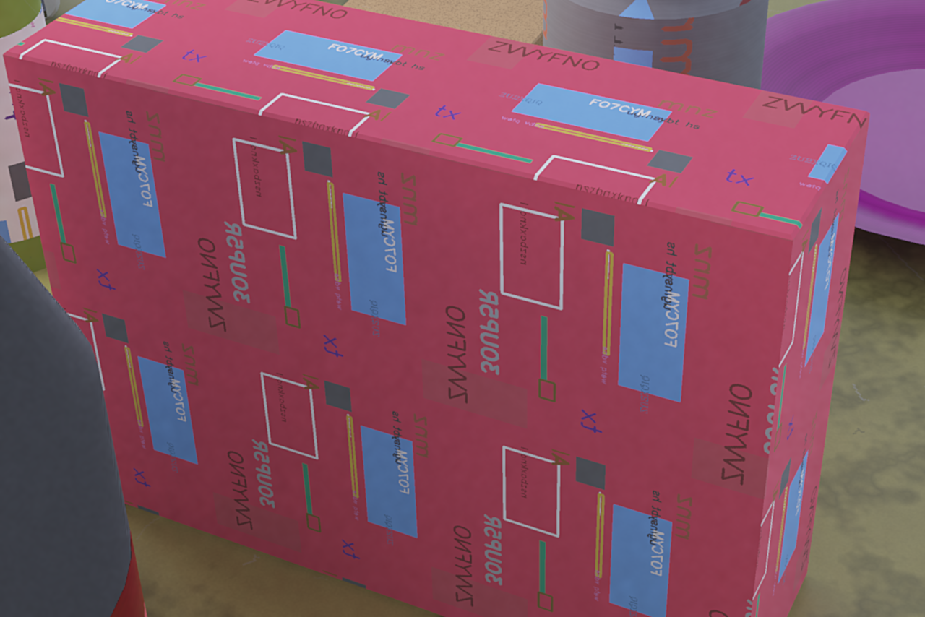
> camera to the surface at column 158, row 10 distance pls
Report lengths in cm.
About 44.7 cm.
> camera to the surface at column 10, row 198 distance pls
Report lengths in cm.
About 60.1 cm.
> between the surface at column 869, row 94 and the box at pixel column 448, row 300 which is further from camera
The surface at column 869, row 94.
> If you measured straight from the surface at column 36, row 459 to the box at pixel column 448, row 300 with a ruler, what would you get, in cm?
About 17.4 cm.
